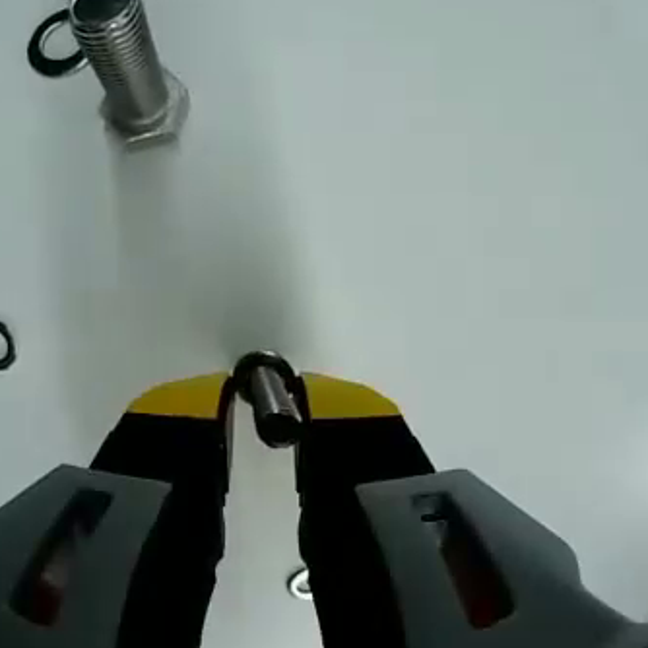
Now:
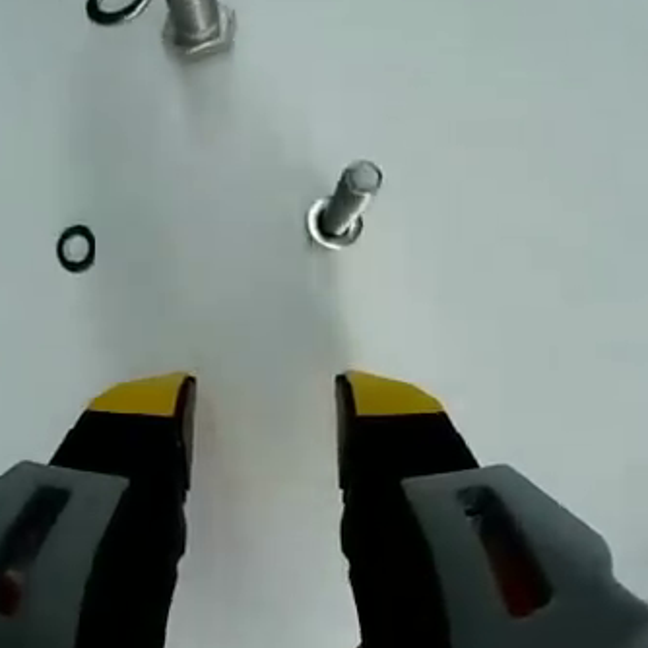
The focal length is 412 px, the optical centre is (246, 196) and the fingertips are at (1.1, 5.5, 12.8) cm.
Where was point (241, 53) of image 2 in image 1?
[189, 137]
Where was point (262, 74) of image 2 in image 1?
[216, 149]
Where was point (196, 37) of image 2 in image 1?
[137, 124]
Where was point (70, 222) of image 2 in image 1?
out of view
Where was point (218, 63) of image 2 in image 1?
[161, 154]
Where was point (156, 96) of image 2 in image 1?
[88, 182]
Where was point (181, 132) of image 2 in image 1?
[111, 235]
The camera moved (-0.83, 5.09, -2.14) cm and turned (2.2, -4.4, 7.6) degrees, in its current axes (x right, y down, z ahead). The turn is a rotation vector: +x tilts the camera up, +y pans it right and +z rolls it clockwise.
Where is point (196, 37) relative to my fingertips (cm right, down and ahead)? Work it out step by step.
In image 1: (137, 124)
Lens distortion: small
With the camera's turn undone = (137, 124) rotated by (-2.2, 4.4, -7.6) degrees = (163, 154)
Shift in y = 154 - 37 = 117 px
Pixels from centre = 154 - 196 = -42 px
Depth = (focal length * move down - pixels from centre * move ahead) / shift = (412 * 5.09 - (-42) * (-2.14)) / 117 = (2097.08 - 89.88) / 117 = 2007.2 / 117 = 17.2 cm
Right of the camera ~ -2.2 cm
Down from the camera ~ -7.0 cm
From the fingertips = (right, down, depth) - fingertips = (-2.2, -7.0, 17.2) - (1.1, 5.5, 12.8) = (-3.3, -12.5, 4.4) cm
If I closed now, would that point be between the fingertips? no
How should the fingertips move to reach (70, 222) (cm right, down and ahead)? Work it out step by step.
In image 1: out of view, so can't triangulate
Depth by eye ~ 15.9 cm
Right of the camera ~ -7.3 cm
Down from the camera ~ 1.1 cm
From the fingertips = (right, down, depth) - fingertips = (-7.3, 1.1, 15.9) - (1.1, 5.5, 12.8) = (-8.4, -4.4, 3.1) cm
If I closed now, would that point be between the fingertips? no
